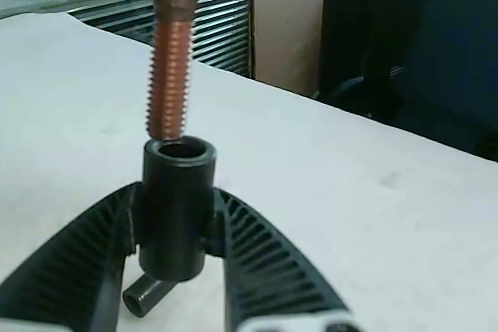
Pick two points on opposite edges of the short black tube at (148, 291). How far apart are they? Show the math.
True size ~ 1.9 cm
Opposite edges: (137, 280), (158, 302)
Size in pixels = sqrt((158 - 137)**2 + (302 - 280)**2) = 30 px
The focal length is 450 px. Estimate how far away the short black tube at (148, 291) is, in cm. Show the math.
Depth = focal length * true size / size in pixels = 450 * 1.9 / 30 = 28.5 cm
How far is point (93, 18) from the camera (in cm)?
108.5
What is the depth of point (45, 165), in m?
0.408
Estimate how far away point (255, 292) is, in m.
0.092
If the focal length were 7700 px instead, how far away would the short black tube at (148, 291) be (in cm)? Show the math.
Depth = focal length * true size / size in pixels = 7700 * 1.9 / 30 = 487.7 cm
